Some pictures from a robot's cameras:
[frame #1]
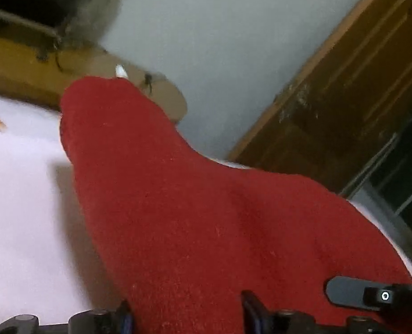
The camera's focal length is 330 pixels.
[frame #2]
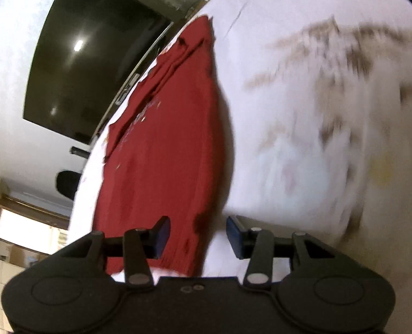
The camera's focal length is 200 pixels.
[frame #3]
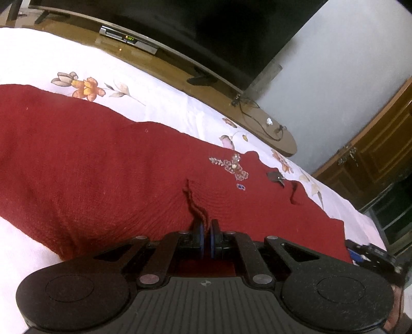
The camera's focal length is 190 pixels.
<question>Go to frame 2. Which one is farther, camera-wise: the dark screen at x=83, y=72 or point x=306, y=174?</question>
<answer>the dark screen at x=83, y=72</answer>
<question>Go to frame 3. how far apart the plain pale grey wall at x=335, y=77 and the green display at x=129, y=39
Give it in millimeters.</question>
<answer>about 1161 millimeters</answer>
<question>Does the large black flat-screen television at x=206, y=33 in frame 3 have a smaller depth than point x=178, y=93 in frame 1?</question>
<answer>yes</answer>
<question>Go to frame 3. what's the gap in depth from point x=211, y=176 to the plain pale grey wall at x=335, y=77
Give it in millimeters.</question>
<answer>about 690 millimeters</answer>
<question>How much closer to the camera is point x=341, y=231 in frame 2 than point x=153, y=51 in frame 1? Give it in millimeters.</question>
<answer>1014 millimeters</answer>
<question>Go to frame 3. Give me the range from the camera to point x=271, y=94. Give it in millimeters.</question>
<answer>about 1022 millimeters</answer>
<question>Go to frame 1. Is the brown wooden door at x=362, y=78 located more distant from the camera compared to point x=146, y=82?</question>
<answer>yes</answer>
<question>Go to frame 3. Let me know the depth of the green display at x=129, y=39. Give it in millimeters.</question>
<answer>about 561 millimeters</answer>
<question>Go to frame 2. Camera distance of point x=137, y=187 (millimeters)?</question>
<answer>about 312 millimeters</answer>
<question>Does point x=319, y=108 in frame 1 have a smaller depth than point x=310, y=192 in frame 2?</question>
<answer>no</answer>
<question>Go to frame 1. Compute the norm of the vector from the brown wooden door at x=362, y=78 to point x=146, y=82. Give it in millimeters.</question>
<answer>about 1051 millimeters</answer>
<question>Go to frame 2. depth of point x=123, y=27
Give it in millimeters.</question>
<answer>about 832 millimeters</answer>
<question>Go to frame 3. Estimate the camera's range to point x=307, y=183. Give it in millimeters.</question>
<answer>about 434 millimeters</answer>
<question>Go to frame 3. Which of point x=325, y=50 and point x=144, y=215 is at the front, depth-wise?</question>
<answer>point x=144, y=215</answer>
